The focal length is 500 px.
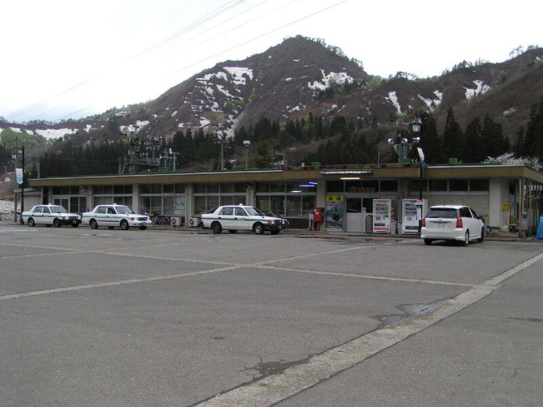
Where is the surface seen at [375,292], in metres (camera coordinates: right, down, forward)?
(2.00, 1.71, 9.68)

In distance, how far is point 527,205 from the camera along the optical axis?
30.0 meters

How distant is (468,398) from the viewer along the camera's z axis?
4414 mm

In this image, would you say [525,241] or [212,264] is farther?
[525,241]

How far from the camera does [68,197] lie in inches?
1791

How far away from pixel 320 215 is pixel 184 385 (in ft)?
86.6

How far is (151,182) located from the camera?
38125mm

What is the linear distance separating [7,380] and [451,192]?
26464 millimetres

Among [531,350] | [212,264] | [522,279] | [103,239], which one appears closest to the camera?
[531,350]

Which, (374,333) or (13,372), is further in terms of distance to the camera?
(374,333)

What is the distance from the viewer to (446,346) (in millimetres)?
5957

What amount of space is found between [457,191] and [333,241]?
9204 millimetres

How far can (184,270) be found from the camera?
41.4ft

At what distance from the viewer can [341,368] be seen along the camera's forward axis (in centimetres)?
523

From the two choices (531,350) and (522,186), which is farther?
(522,186)

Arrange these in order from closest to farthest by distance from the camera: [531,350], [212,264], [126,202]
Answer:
1. [531,350]
2. [212,264]
3. [126,202]

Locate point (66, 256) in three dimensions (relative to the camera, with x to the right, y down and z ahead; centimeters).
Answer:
(-662, 170, 1614)

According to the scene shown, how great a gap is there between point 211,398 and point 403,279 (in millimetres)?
7784

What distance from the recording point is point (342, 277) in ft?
38.2

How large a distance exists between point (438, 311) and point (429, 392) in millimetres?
3632

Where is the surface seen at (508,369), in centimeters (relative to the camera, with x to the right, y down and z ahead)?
(244, 171, 516)

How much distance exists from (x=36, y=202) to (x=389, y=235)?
123 ft

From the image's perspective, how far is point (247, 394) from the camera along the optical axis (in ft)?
14.9
